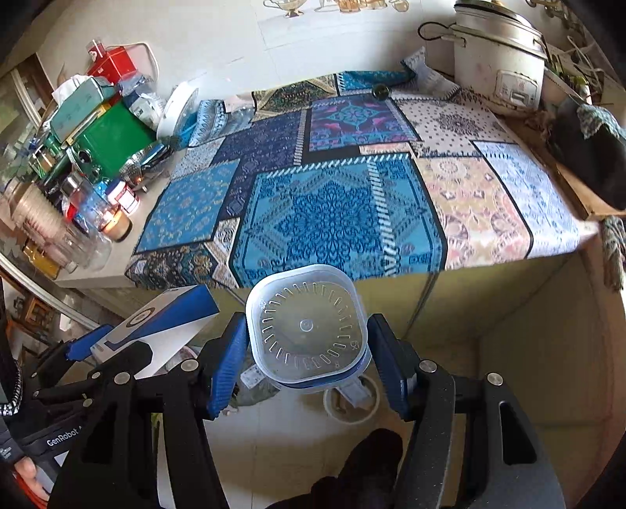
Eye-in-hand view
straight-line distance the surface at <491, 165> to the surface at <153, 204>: 25.6 inches.
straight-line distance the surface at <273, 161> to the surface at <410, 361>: 15.3 inches.
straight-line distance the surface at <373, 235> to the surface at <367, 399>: 24.6 inches.
